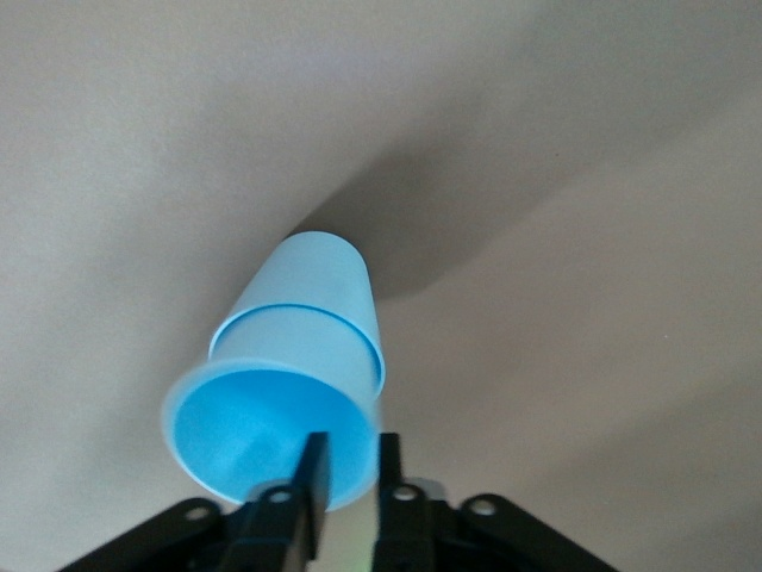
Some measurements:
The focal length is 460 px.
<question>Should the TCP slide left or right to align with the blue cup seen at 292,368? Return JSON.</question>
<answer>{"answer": "left"}</answer>
